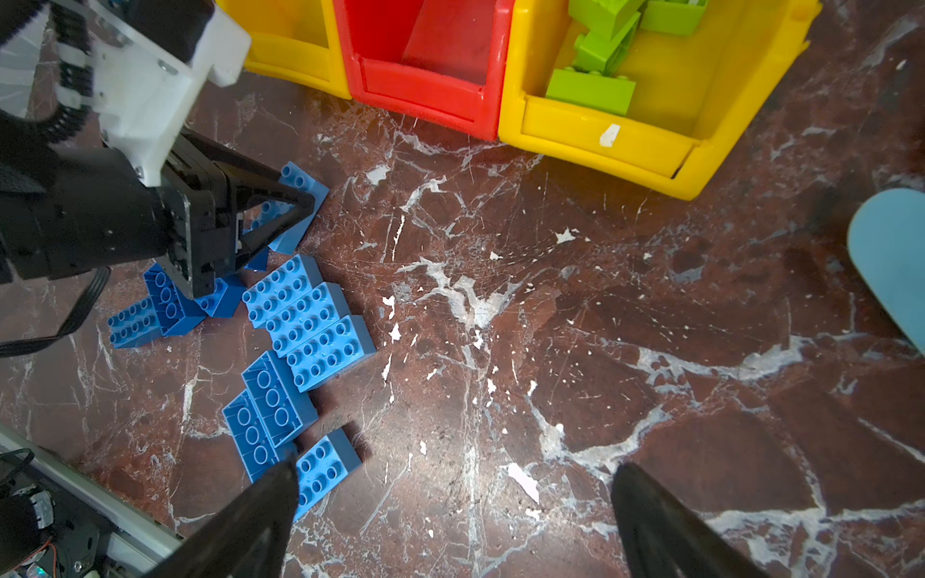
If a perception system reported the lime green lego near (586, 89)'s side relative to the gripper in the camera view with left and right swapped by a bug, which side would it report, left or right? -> left
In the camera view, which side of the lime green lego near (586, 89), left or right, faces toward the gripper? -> left
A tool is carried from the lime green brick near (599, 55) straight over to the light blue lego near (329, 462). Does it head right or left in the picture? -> left
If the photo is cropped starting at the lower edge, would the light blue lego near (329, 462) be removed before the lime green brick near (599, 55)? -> yes
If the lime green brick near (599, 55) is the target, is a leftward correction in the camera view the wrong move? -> yes
